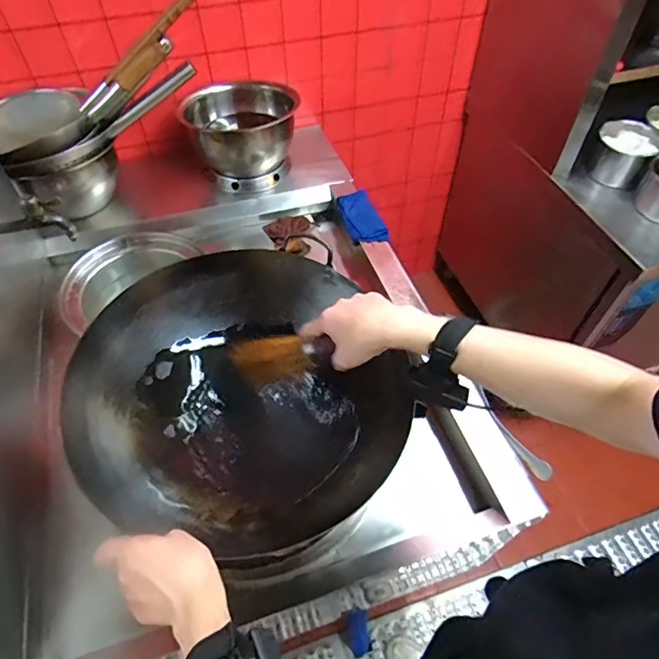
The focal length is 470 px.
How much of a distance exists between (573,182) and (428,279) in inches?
34.10

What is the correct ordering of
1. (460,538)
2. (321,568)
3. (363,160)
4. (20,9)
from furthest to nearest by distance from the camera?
(363,160)
(20,9)
(460,538)
(321,568)

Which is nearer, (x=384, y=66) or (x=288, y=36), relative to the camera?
(x=288, y=36)

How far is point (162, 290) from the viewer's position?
0.80 metres

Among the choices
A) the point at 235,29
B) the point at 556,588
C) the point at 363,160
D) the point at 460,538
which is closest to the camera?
the point at 556,588

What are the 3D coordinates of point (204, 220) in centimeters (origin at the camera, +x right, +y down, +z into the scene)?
(-31.1, -27.2, 118.2)

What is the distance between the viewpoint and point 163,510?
0.62m

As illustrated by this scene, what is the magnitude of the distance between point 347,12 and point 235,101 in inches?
15.16

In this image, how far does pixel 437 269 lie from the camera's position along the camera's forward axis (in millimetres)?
2072

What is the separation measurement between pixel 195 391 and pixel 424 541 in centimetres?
44.8

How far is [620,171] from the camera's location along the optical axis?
4.088 ft

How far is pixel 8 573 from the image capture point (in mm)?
673

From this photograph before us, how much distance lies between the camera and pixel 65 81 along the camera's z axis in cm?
115.8

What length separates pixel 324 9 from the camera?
1228 millimetres

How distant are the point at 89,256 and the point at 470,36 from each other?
123.7cm

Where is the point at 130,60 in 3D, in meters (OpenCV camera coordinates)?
(-0.402, -0.543, 0.956)

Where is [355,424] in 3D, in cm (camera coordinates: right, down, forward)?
(4.1, 15.0, 74.8)

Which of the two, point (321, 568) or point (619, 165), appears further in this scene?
point (619, 165)

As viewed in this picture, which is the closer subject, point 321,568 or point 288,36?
point 321,568

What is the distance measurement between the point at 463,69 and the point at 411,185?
1.491 ft

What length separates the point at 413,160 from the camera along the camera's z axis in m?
1.76

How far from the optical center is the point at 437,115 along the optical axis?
5.321 feet

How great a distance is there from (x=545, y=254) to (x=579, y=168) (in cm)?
25.3
